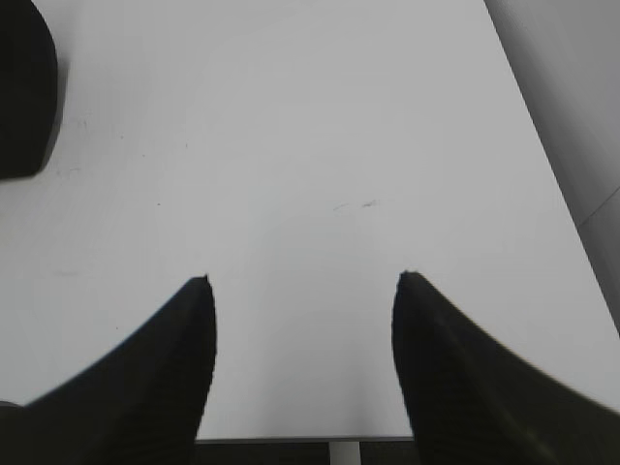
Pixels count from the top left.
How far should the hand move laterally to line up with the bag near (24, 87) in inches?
left: 8.4
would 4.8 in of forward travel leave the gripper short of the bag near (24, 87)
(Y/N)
Y
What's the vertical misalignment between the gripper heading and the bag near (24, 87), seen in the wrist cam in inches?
up: 0.4
